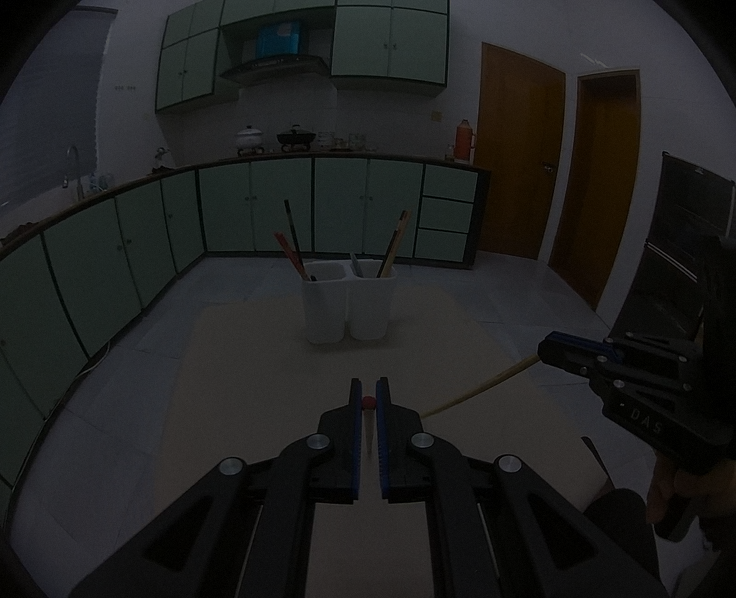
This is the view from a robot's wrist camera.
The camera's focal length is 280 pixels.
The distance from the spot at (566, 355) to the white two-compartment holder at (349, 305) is 35 centimetres.
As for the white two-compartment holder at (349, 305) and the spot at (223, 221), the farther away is the spot at (223, 221).
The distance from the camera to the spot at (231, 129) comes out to 192 centimetres.
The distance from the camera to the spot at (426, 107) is 183 centimetres.
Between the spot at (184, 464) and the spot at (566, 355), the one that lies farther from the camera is the spot at (184, 464).
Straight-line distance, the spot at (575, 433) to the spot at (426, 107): 241 centimetres.
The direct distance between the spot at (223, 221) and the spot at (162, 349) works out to 119 centimetres.
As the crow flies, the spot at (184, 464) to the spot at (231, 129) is 268 centimetres.
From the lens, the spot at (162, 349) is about 111 centimetres away.
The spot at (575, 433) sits 32 centimetres from the camera.
